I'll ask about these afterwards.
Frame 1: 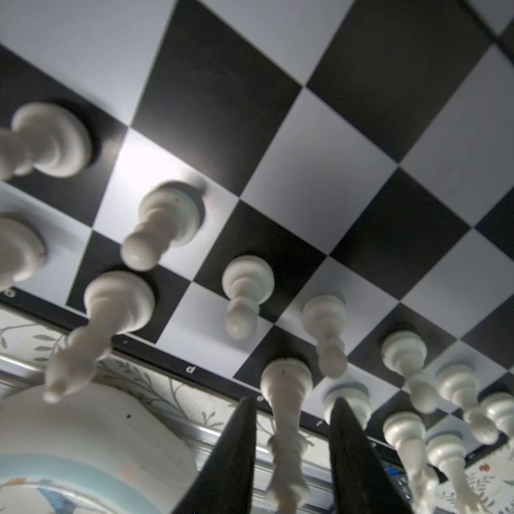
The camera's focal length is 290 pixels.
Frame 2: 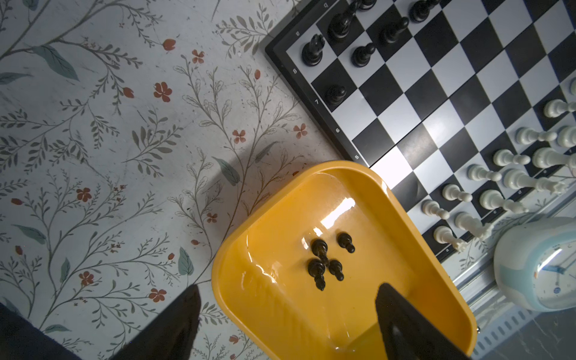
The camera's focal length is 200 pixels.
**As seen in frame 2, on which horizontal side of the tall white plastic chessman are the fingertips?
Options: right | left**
left

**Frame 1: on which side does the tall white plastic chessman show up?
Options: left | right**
left

